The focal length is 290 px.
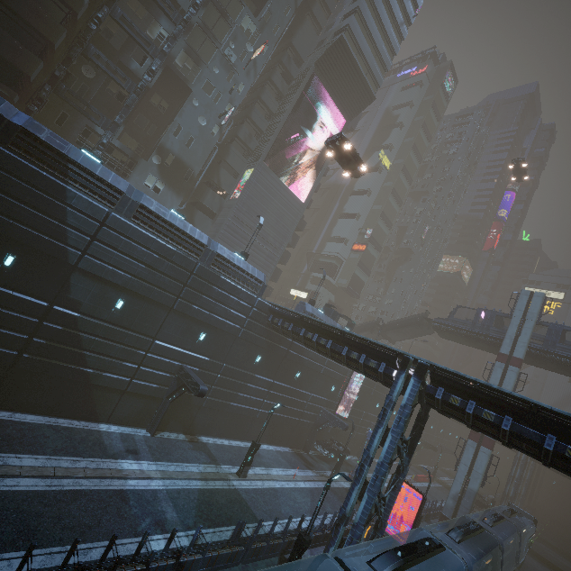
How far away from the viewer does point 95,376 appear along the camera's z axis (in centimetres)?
1741

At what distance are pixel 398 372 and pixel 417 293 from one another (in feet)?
206

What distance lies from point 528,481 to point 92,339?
7724 cm

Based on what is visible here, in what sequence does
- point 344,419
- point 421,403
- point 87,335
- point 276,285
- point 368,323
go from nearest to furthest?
point 421,403 → point 87,335 → point 344,419 → point 368,323 → point 276,285

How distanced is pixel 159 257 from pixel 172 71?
71.5 ft

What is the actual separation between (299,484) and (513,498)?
44340 mm

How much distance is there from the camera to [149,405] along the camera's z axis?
20034mm

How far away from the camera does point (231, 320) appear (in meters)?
22.8

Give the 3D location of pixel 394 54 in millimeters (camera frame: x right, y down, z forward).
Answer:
(15775, -33377, 41780)

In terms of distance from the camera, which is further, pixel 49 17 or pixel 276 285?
pixel 276 285

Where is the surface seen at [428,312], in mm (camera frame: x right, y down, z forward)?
(20264, 3893, 41036)

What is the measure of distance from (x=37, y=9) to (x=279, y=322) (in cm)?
2777

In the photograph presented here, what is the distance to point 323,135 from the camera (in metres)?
52.0

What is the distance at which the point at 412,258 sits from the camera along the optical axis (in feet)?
232

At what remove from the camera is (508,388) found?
100 ft

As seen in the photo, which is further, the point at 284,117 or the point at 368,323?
the point at 368,323

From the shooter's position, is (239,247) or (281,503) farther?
(239,247)

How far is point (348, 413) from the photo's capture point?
3608 cm

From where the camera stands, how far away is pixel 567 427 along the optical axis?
1062 centimetres

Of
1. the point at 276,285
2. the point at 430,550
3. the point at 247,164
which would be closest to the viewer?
the point at 430,550

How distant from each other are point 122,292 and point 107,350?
368 cm

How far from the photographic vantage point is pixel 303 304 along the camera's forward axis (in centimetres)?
2967

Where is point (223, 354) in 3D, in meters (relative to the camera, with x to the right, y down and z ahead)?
(-4.98, 5.53, 23.14)
